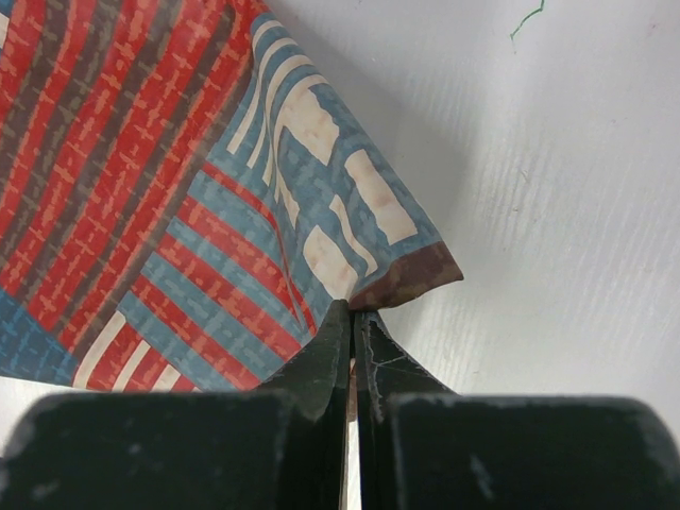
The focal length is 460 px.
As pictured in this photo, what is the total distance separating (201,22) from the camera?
0.185 meters

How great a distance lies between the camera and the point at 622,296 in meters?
0.189

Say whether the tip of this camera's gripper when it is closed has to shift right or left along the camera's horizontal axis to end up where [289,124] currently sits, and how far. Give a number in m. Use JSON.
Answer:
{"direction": "left", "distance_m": 0.022}

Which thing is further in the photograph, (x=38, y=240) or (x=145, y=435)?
(x=38, y=240)

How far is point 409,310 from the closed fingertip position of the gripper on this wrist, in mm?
70

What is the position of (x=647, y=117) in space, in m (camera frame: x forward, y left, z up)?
(0.165, -0.114, 0.051)

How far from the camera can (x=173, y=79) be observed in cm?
19.5

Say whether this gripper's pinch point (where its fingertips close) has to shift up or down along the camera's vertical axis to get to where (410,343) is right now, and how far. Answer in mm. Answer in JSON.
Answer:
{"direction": "down", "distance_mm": 25}

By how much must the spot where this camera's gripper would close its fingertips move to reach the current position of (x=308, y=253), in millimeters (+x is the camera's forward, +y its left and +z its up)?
(7, 15, 18)

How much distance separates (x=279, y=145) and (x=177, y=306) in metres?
0.103

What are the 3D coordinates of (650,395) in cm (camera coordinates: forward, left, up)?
(20.1, -14.1, -6.4)

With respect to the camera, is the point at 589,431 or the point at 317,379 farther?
the point at 317,379

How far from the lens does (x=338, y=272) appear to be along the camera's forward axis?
14.5 centimetres

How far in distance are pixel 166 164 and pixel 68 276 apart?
8.2cm

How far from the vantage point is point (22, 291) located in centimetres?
24.1

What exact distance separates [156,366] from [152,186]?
0.089 m

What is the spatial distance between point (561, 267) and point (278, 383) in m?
0.151

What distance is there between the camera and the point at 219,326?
21.9cm

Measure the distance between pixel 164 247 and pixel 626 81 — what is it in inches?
8.00

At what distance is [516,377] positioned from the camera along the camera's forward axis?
21.2 centimetres

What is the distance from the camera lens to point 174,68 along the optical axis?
19.3 cm

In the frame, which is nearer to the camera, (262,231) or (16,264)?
(262,231)

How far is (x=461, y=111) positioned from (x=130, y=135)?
0.144m

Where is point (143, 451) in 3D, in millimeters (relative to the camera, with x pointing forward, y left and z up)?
(32, 14, -14)

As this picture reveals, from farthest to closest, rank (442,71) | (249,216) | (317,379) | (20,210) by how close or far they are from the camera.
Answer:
(20,210), (249,216), (442,71), (317,379)

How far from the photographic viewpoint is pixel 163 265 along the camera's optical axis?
219 mm

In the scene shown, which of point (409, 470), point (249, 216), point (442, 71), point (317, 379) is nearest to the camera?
point (409, 470)
